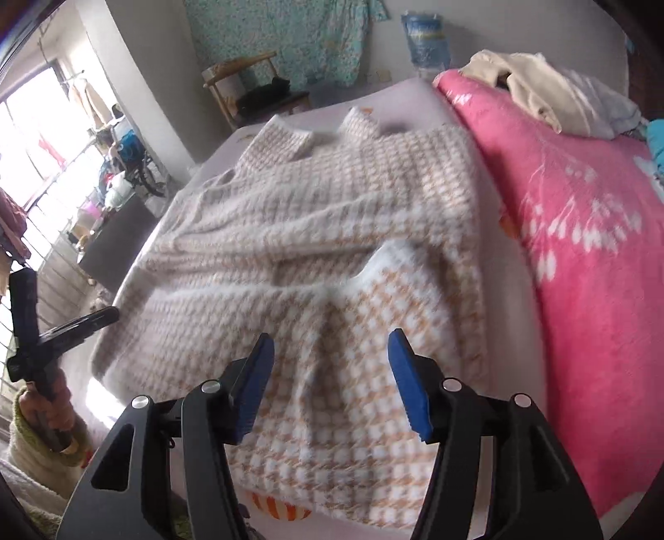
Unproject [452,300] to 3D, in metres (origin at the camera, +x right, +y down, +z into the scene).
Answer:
(0.077, 0.014, 0.148)

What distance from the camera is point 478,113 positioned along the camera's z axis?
292mm

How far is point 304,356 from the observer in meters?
0.162

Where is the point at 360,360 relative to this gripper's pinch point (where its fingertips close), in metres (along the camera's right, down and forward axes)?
(0.017, 0.013, 0.021)

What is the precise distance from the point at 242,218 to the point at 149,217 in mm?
1405

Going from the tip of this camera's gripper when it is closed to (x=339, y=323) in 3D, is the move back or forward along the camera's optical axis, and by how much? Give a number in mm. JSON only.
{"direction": "forward", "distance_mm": 41}

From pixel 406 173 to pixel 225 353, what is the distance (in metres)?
0.230

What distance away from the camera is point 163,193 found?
67.17 inches

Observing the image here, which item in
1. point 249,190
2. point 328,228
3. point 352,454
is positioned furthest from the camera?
point 249,190

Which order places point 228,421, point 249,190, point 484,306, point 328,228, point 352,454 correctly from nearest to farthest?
point 228,421 < point 352,454 < point 484,306 < point 328,228 < point 249,190

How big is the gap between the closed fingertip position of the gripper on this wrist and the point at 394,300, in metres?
0.049

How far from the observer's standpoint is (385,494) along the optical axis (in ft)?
0.322

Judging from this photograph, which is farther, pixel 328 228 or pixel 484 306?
pixel 328 228

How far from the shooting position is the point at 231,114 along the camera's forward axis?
118.4cm

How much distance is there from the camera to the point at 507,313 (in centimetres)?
15.0

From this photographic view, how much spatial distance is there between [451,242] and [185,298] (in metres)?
0.249

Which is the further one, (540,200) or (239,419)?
(540,200)

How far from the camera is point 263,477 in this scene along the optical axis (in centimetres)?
12.1

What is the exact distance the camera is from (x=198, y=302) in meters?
0.219

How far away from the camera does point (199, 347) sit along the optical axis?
0.609ft

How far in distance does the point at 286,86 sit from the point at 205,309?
1.414 m

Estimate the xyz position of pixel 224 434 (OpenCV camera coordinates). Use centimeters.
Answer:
(-3.1, 4.7, 6.2)

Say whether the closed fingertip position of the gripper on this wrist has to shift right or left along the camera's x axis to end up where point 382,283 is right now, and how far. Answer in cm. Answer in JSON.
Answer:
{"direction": "right", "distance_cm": 3.2}

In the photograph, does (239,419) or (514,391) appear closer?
(239,419)

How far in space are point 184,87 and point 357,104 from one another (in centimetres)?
149.6

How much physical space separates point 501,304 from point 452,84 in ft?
1.659

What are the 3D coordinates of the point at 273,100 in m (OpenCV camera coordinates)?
(-0.293, -0.922, 1.084)
